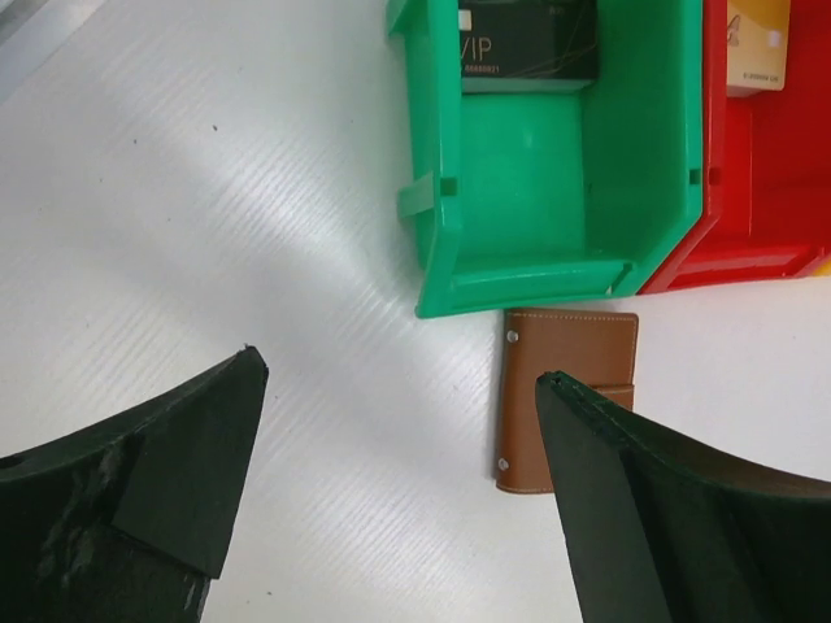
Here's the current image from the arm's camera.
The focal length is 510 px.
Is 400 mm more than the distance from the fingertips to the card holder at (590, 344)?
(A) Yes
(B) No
A
